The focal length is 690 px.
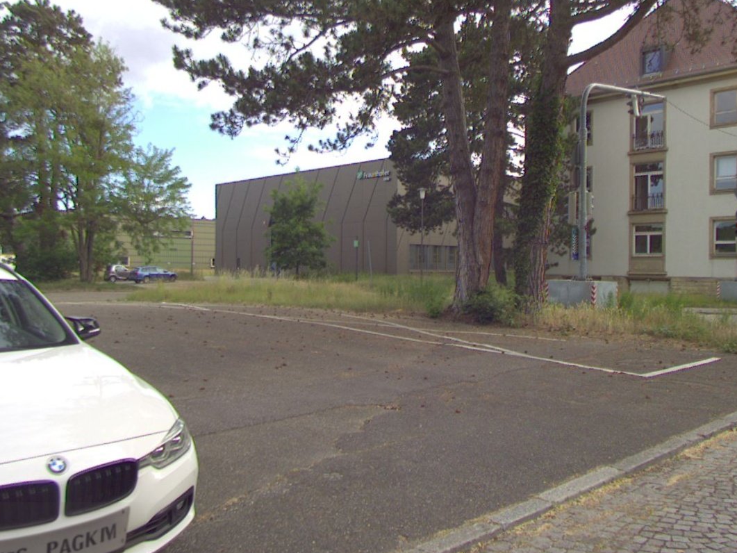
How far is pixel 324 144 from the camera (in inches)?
834

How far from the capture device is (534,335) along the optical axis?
527 inches

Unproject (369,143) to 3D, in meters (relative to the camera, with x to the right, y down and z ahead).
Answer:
(0.04, -4.02, 21.60)

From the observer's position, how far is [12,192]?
4125 cm

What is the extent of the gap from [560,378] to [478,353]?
2115 mm

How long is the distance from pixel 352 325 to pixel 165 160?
1178 inches

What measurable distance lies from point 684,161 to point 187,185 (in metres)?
28.9

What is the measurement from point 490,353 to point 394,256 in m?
45.3

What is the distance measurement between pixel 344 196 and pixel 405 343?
4924cm

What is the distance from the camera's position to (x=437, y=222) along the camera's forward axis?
4077 centimetres

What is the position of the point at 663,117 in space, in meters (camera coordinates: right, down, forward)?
(18.97, -9.87, 45.71)

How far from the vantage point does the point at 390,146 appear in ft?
140

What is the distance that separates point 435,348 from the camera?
11495 millimetres

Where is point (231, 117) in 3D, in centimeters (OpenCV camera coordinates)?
(-338, -377, 1680)

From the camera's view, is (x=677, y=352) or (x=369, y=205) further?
(x=369, y=205)

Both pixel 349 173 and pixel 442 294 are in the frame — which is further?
pixel 349 173

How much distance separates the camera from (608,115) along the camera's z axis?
43.5m

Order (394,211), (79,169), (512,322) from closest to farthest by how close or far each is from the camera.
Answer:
1. (512,322)
2. (79,169)
3. (394,211)

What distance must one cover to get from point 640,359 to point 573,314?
5.08 meters

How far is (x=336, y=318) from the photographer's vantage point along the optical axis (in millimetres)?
15698

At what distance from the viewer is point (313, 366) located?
9.19 m

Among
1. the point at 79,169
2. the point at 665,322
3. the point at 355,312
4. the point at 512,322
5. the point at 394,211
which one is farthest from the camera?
the point at 394,211

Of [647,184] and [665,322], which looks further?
[647,184]
